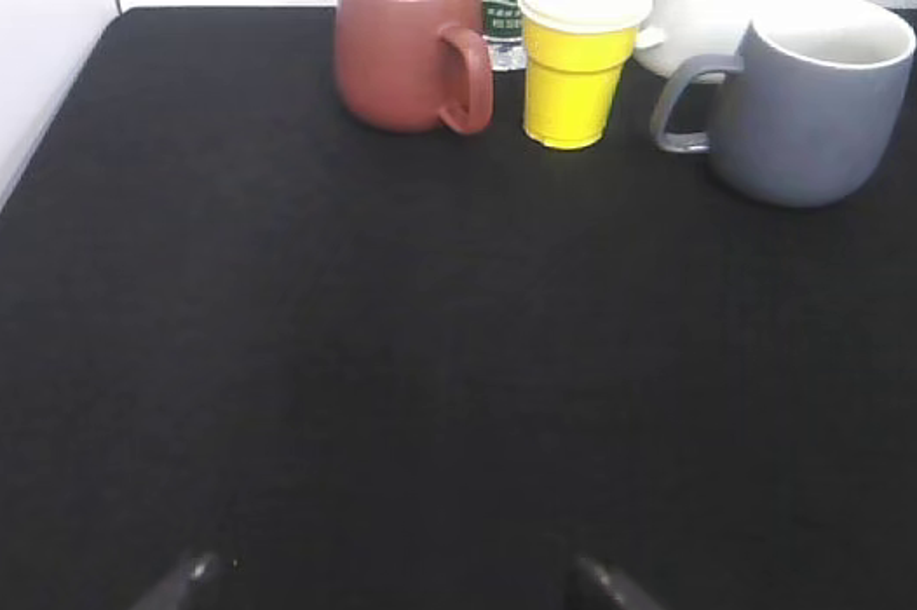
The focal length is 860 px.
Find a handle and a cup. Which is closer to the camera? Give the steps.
Handle: pixel (679, 143), depth ≈ 48.4 cm
Cup: pixel (808, 103), depth ≈ 42.7 cm
Depths: 42.7 < 48.4
Closer: cup
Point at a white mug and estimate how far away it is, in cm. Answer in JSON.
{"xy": [682, 30], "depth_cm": 54.4}
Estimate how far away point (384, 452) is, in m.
0.362
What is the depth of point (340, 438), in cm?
36.8
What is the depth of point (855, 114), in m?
0.423
